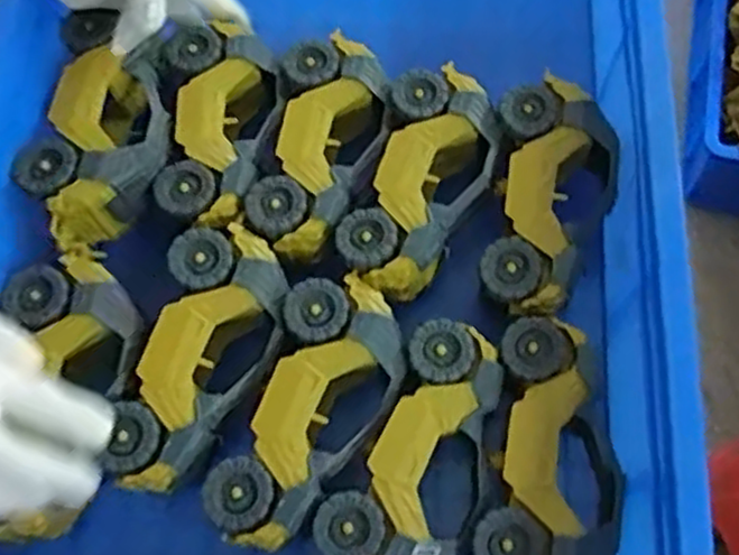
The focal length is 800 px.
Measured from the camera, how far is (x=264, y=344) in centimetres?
48.2

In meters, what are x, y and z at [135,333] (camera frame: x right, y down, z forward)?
(-0.137, 0.033, 0.487)

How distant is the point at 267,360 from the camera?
0.473 meters

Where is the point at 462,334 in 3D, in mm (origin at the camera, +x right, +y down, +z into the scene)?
(55, 33, 462)

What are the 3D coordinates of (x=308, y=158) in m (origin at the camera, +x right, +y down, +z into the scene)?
(-0.037, -0.075, 0.512)

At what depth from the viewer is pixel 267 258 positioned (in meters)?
0.490

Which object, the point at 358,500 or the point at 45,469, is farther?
the point at 358,500

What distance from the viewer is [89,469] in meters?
0.411

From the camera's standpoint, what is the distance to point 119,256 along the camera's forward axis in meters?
0.532

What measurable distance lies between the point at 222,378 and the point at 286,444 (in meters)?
0.059

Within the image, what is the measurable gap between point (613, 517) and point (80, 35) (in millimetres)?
457

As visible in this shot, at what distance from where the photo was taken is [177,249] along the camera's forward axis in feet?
1.607

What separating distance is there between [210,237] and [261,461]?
0.453 feet

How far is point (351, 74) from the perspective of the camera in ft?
1.768

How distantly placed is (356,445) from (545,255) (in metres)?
0.159

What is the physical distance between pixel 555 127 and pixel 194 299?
0.249 metres

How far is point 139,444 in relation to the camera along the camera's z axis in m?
0.453

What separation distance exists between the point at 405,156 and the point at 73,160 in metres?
0.204

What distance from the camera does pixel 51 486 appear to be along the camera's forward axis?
1.304ft
